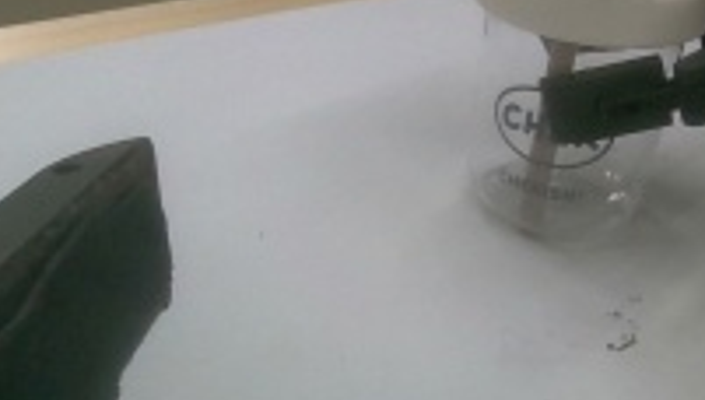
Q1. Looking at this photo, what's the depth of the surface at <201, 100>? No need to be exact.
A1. Its depth is about 371 millimeters.

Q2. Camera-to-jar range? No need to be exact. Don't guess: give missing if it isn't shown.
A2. It's 264 millimeters away.

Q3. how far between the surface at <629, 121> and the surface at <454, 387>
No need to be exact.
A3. It's about 98 millimeters.

